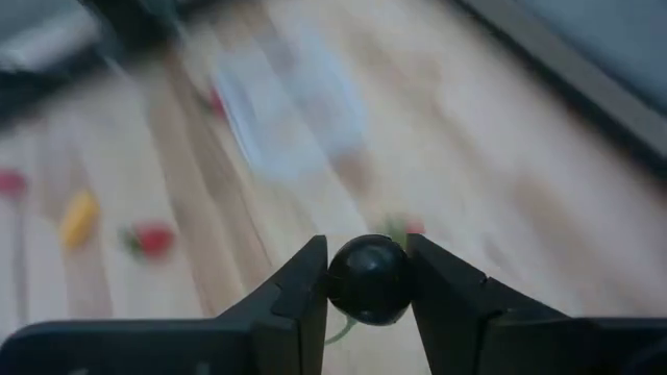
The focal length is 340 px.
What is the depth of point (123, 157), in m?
0.417
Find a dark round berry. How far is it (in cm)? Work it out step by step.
Position in the image: (370, 279)
Endpoints: (370, 234), (370, 324)
Size in the image = 324 - 234 = 90 px
Real size ≈ 2.5 cm
Depth = focal length × real size / size in the image = 340 × 2.5 / 90 = 9.4 cm
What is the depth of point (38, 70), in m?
0.454
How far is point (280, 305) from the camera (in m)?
0.062
